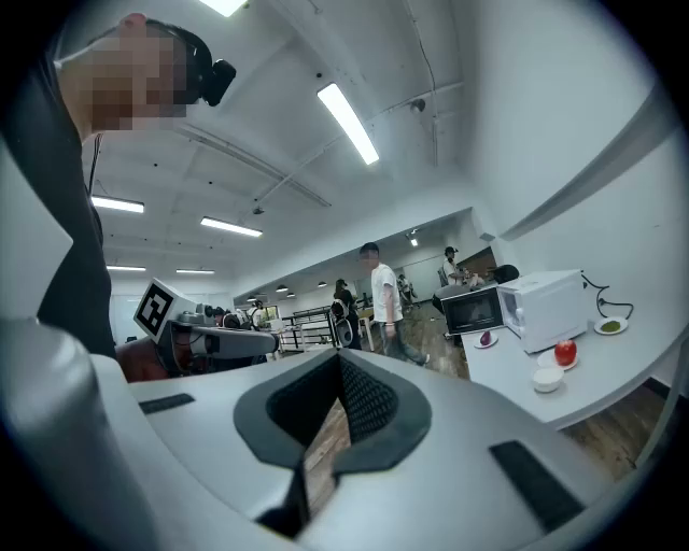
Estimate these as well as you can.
What's the distance from my viewpoint to the spot at (236, 180), in feet? Answer in a sentence. The range from the camera to the spot at (236, 180) is 7.9 feet.
Is the spot at (450, 386) further back in the scene than the spot at (231, 285)? True or false? False.
Where along the depth axis is the spot at (432, 221), counting from the camera, in feet? Answer in a sentence. By my estimate, the spot at (432, 221) is 8.8 feet from the camera.
Measured from the camera, is the spot at (353, 227) farther than the spot at (458, 356)? True or false? True.
From this vantage point, how far off is the spot at (341, 145), in feet? Answer in a sentence. In this image, the depth of the spot at (341, 145) is roughly 7.0 feet.
Taking depth into account, what's the distance between the spot at (236, 180) and the spot at (231, 285), in feet? Answer in a sentence. The spot at (236, 180) and the spot at (231, 285) are 14.3 feet apart.
